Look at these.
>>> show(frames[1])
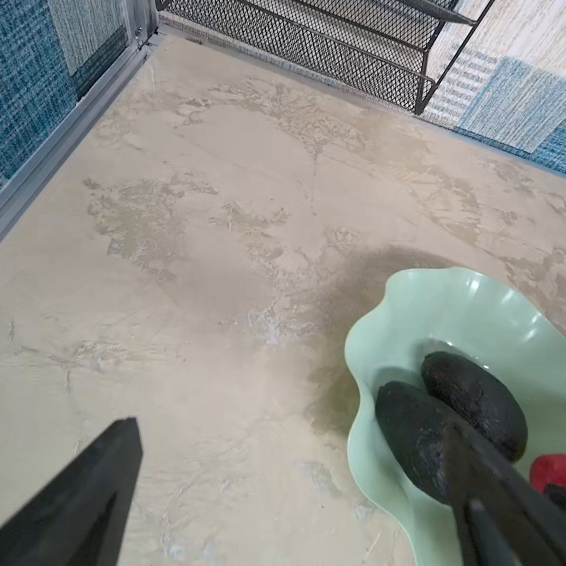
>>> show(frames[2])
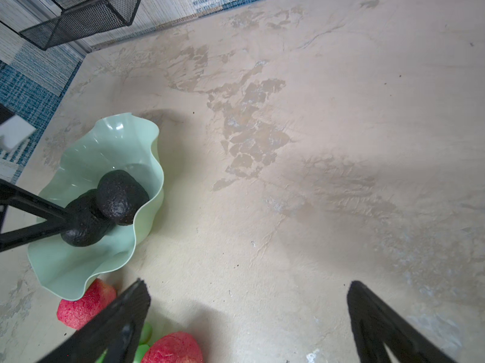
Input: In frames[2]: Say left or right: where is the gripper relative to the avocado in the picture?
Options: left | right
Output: right
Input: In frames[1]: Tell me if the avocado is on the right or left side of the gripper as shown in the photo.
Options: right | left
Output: right
